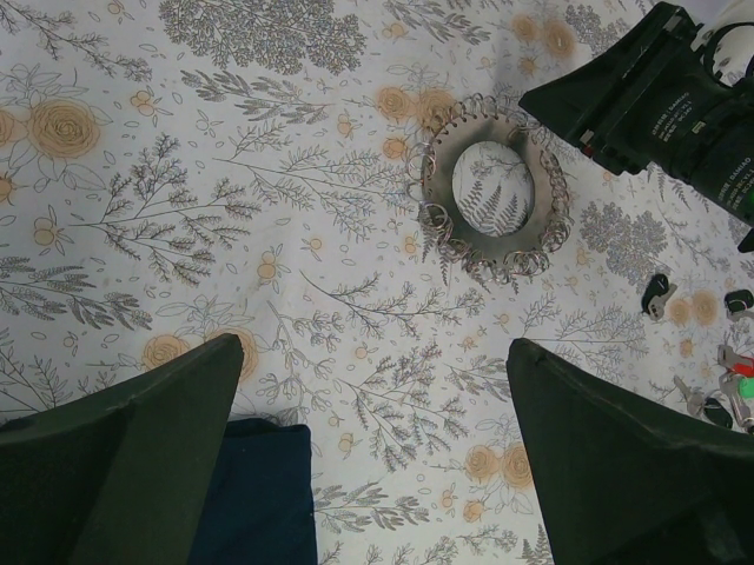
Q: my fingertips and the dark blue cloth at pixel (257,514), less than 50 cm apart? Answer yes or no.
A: yes
